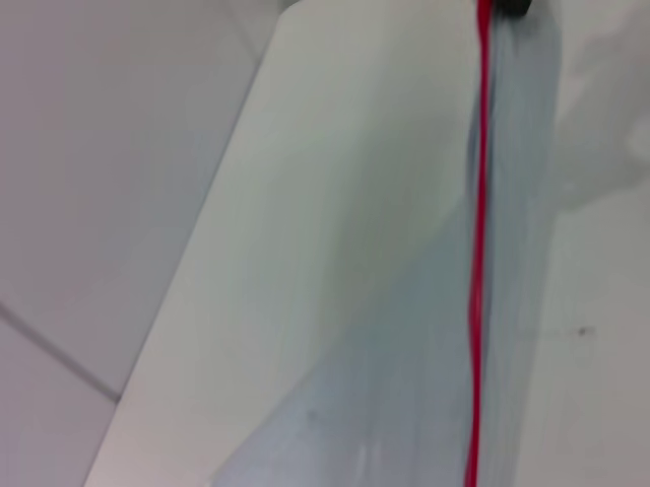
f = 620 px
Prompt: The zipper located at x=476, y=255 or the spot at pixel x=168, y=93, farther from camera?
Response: The spot at pixel x=168, y=93.

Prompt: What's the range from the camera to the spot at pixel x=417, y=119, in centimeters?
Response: Approximately 49.6cm.

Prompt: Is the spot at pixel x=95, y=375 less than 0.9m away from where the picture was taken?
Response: Yes.

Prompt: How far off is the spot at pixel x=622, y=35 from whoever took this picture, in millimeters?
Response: Approximately 445mm.

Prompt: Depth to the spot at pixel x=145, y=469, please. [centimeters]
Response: Approximately 42.1cm.

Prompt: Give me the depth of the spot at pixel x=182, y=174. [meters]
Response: Approximately 0.530m.

